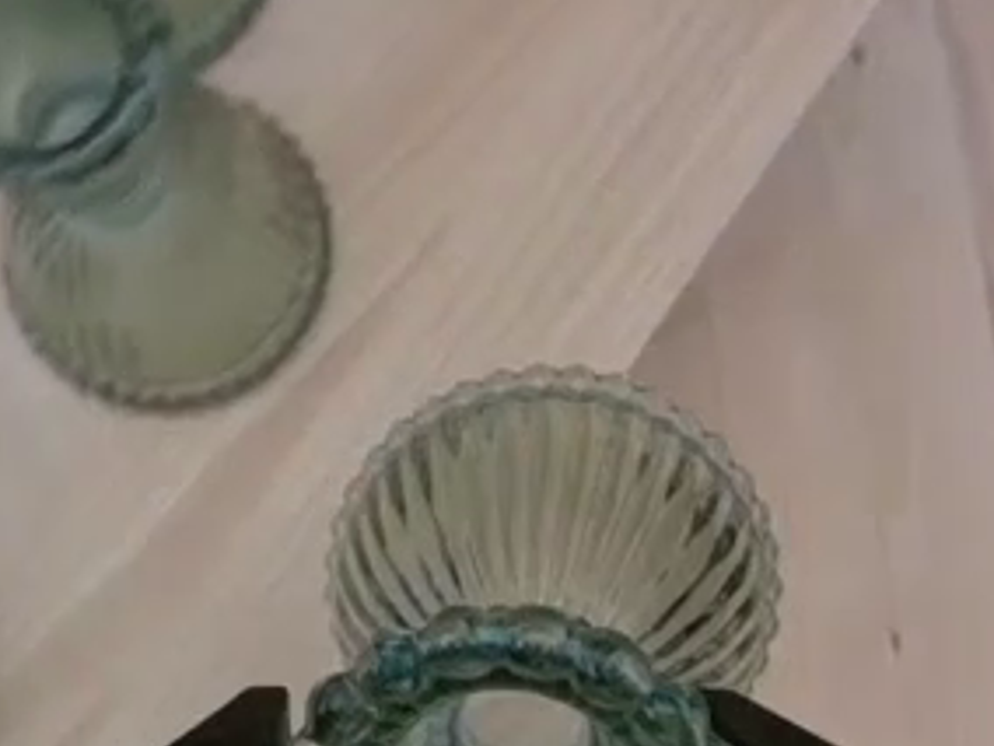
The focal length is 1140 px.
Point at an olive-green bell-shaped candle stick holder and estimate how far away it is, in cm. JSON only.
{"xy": [547, 530], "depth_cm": 10.3}
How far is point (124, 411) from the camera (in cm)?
24.0
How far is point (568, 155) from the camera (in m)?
0.242
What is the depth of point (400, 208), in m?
0.242
